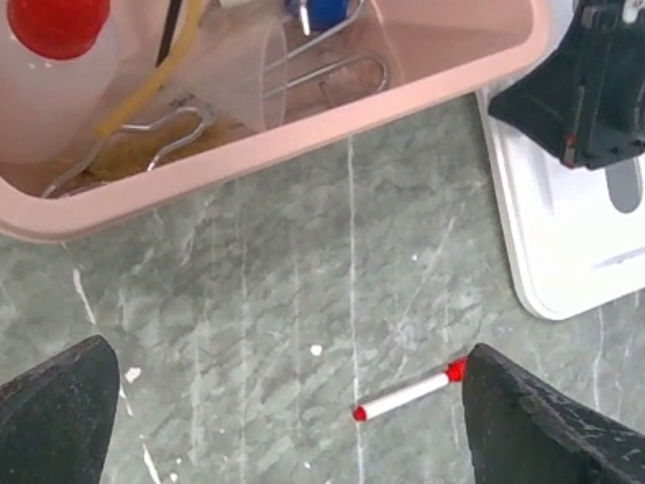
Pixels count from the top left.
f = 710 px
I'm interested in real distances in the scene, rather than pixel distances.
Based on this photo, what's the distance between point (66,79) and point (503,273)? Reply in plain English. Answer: Straight line: 342 mm.
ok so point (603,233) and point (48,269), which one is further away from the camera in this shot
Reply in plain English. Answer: Point (603,233) is the farther one.
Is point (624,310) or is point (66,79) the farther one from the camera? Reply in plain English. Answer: Point (624,310) is further away.
